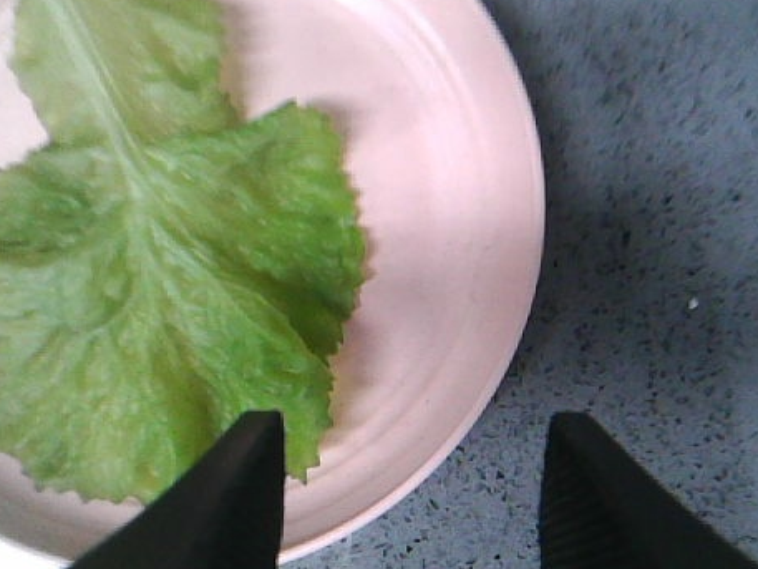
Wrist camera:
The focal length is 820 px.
<question>The plate - right of the hand or not? Answer yes or no.</question>
<answer>No.</answer>
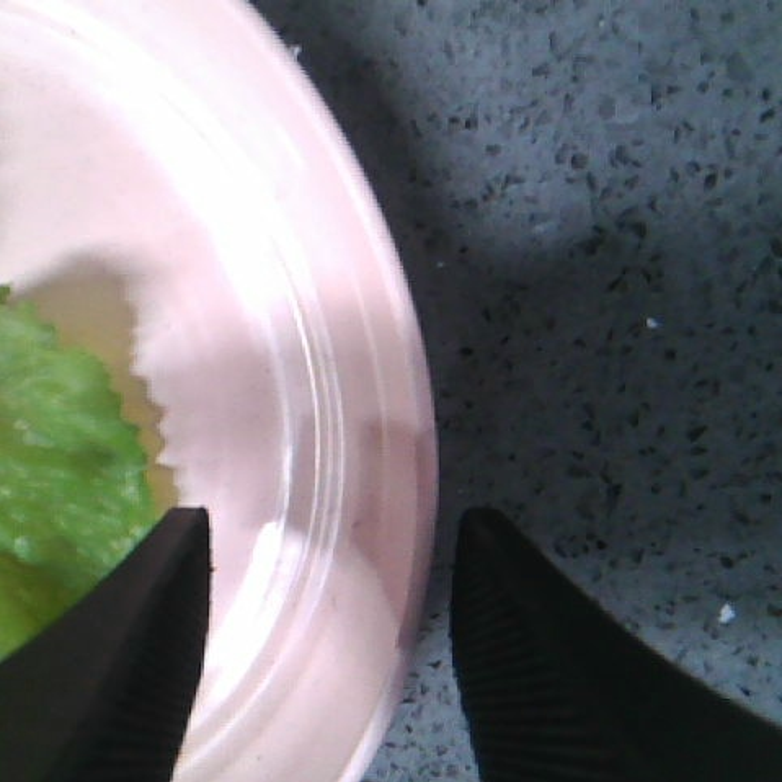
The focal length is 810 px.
<question>The plate - right of the hand or not? Answer yes or no.</question>
<answer>No.</answer>
